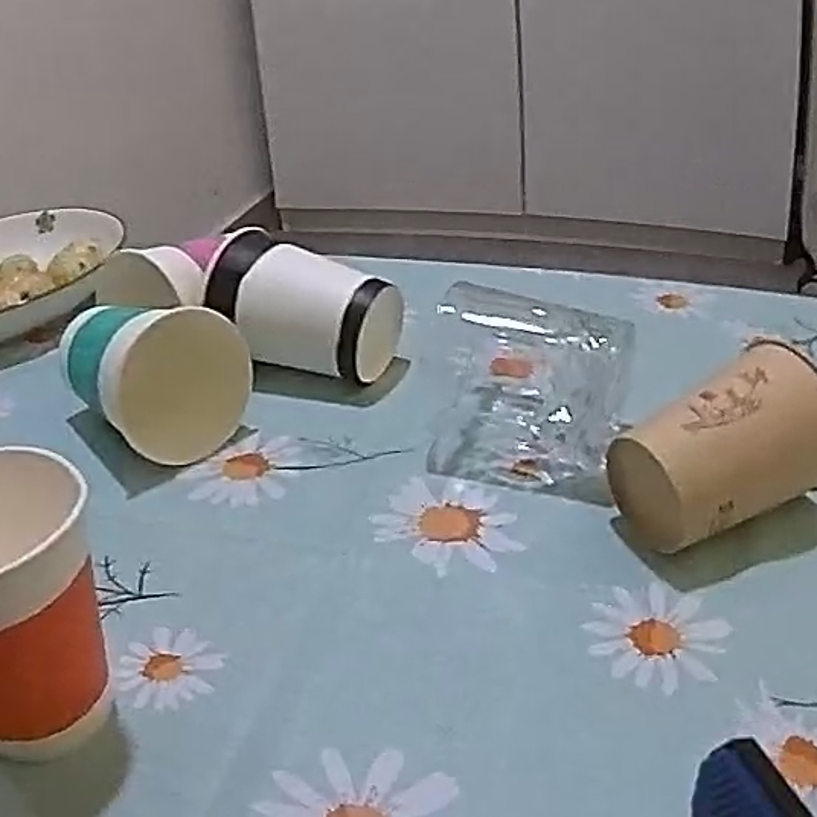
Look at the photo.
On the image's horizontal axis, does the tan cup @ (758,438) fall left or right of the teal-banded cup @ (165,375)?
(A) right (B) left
(A) right
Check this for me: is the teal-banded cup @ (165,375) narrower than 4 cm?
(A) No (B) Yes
(A) No
